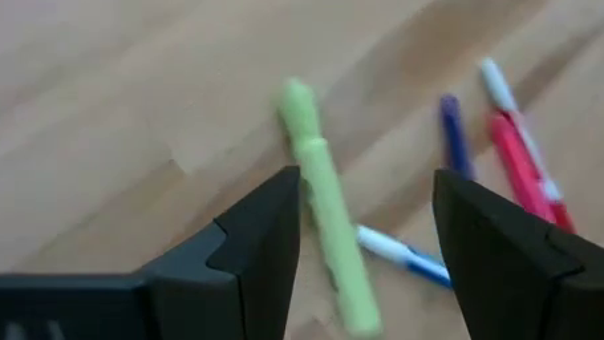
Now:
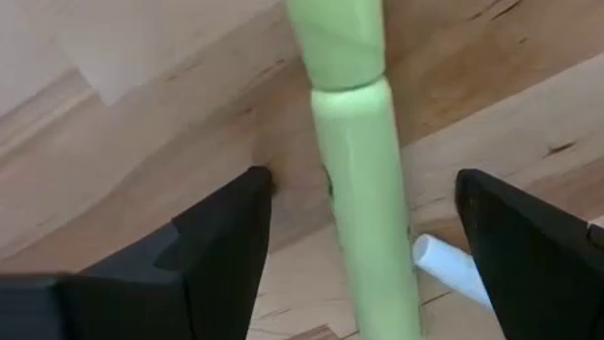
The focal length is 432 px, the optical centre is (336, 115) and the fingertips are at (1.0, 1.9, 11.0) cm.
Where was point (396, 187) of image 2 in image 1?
[340, 195]
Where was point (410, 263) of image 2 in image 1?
[356, 242]
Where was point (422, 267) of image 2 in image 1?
[362, 243]
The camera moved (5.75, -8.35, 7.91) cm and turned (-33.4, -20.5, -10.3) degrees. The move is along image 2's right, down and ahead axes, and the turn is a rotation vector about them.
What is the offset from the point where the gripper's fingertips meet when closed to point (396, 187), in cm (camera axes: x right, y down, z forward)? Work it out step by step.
Match in image 1: (340, 195)
Lens distortion: small
Without the rotation = (340, 195) rotated by (33.4, 20.5, 10.3) degrees = (521, -57)
Shift in y = -57 - 187 = -244 px
Pixels from centre = -57 - 115 = -172 px
Depth = (focal length * move down - pixels from centre * move ahead) / shift = (432 * (-8.35) - (-172) * 7.91) / (-244) = (-3607.2 - (-1360.52)) / (-244) = -2246.68 / (-244) = 9.2 cm
Right of the camera = (x - centre x) * depth / focal length = (396 - 336) * 9.2 / 432 = 1.3 cm
Down from the camera = (y - centre y) * depth / focal length = (187 - 115) * 9.2 / 432 = 1.5 cm
Offset = (right, down, depth) - fingertips = (1.3, 1.5, 9.2) - (1.0, 1.9, 11.0) = (0.3, -0.4, -1.8) cm
Between the fingers? yes
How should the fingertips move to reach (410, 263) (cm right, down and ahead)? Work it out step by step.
Match in image 1: (356, 242)
Lens distortion: small
Without the rotation = (356, 242) rotated by (33.4, 20.5, 10.3) degrees = (523, -2)
Shift in y = -2 - 263 = -265 px
Pixels from centre = -2 - 115 = -117 px
Depth = (focal length * move down - pixels from centre * move ahead) / shift = (432 * (-8.35) - (-117) * 7.91) / (-265) = (-3607.2 - (-925.47)) / (-265) = -2681.73 / (-265) = 10.1 cm
Right of the camera = (x - centre x) * depth / focal length = (410 - 336) * 10.1 / 432 = 1.7 cm
Down from the camera = (y - centre y) * depth / focal length = (263 - 115) * 10.1 / 432 = 3.5 cm
Offset = (right, down, depth) - fingertips = (1.7, 3.5, 10.1) - (1.0, 1.9, 11.0) = (0.7, 1.6, -0.9) cm
Between the fingers? maybe
